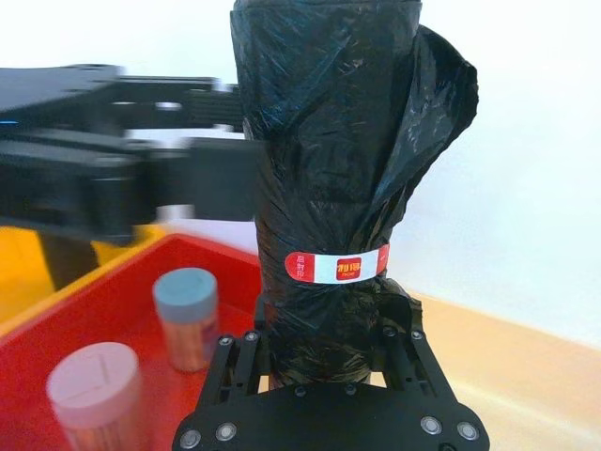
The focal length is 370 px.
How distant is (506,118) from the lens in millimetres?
250

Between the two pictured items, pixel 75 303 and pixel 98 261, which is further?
pixel 98 261

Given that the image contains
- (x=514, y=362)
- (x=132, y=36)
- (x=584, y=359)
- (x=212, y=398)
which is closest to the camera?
(x=212, y=398)

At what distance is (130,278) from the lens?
0.355m

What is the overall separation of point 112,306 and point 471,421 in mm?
328

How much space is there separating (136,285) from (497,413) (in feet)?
1.137

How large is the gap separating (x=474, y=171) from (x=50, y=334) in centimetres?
35.2

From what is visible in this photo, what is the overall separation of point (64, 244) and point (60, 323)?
104mm

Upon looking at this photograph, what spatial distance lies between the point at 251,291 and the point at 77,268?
186mm

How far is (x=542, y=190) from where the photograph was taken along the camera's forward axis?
25.8cm

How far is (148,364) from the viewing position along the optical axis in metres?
0.334

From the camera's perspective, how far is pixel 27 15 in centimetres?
39.6

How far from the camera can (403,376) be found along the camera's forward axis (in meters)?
0.127

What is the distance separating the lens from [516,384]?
0.312 m

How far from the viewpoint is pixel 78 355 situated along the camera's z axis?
0.782ft

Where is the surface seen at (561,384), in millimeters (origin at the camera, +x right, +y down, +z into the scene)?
(211, 129, 297)

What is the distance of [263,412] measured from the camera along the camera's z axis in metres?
0.105

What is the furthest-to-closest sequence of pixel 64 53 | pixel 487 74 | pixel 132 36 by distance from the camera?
1. pixel 64 53
2. pixel 132 36
3. pixel 487 74

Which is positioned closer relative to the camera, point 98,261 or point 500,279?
point 500,279

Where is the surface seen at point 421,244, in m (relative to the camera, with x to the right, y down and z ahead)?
(0.101, 0.017, 0.312)

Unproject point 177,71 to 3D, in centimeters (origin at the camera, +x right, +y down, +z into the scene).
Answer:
(-11.6, -14.3, 34.5)

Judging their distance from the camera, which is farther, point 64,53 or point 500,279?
point 64,53

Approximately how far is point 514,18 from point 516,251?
0.531 feet
